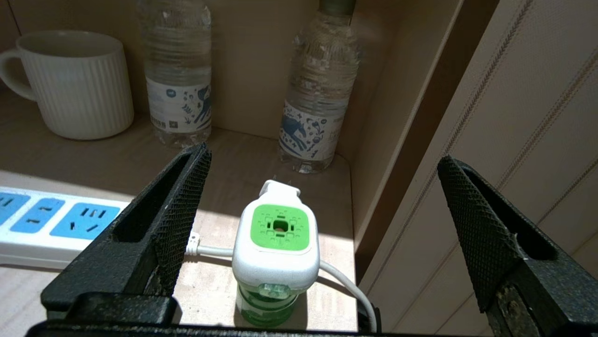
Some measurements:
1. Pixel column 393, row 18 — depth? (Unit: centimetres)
29 cm
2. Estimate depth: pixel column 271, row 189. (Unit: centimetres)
21 cm
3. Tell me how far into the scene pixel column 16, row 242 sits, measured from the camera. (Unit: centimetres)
20 cm
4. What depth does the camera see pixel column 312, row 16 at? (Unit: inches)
12 in
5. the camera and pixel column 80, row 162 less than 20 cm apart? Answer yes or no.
No
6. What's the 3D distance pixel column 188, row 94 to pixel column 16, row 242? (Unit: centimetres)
18 cm
